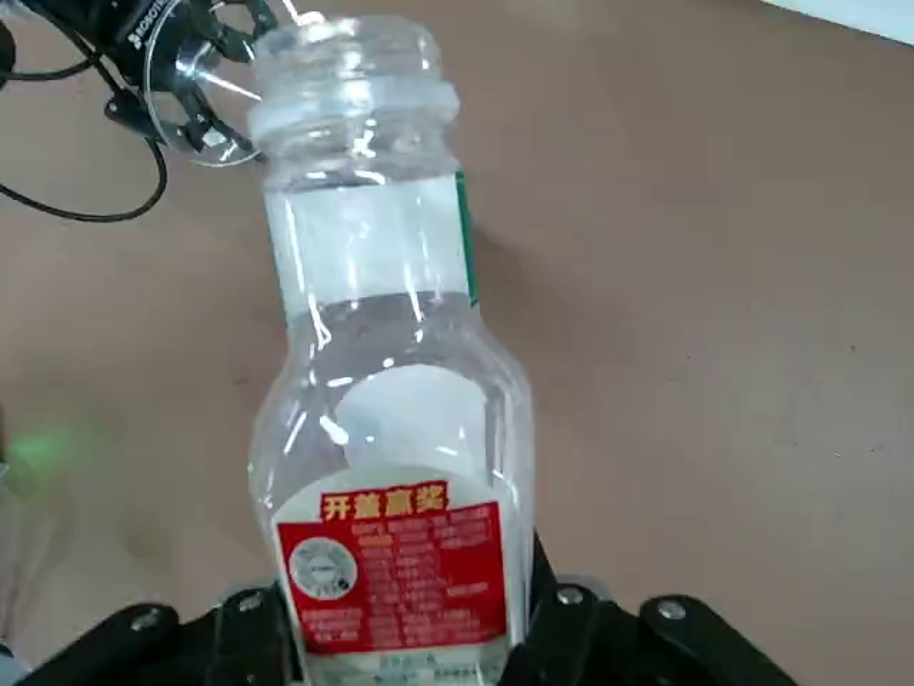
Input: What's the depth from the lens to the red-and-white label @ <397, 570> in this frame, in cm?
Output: 10.1 centimeters
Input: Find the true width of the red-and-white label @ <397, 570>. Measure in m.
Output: 0.041 meters
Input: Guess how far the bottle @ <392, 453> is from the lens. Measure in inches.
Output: 3.9 inches
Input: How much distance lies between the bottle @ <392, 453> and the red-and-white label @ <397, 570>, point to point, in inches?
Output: 0.9 inches
